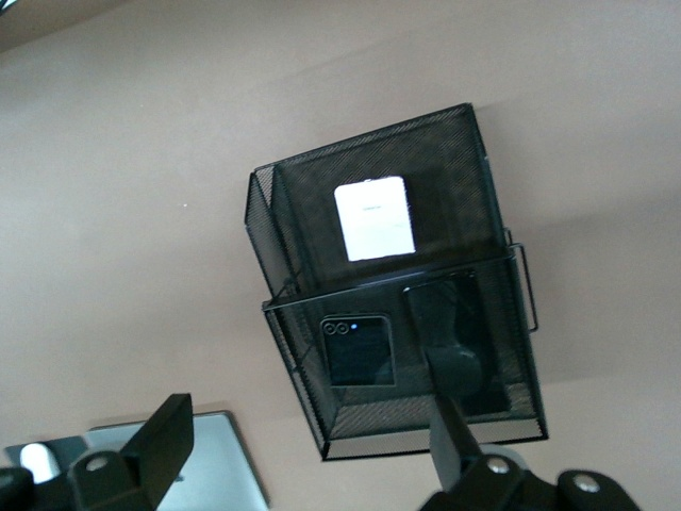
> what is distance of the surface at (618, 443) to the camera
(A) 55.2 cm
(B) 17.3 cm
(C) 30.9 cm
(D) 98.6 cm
A
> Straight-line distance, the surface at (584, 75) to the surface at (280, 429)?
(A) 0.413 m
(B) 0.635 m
B
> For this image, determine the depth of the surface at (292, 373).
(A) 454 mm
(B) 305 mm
A
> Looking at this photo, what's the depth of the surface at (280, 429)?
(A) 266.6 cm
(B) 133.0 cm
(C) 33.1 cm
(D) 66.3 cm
D
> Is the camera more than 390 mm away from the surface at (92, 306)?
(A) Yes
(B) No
A
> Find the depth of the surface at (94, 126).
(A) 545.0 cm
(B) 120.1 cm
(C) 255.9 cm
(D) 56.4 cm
D
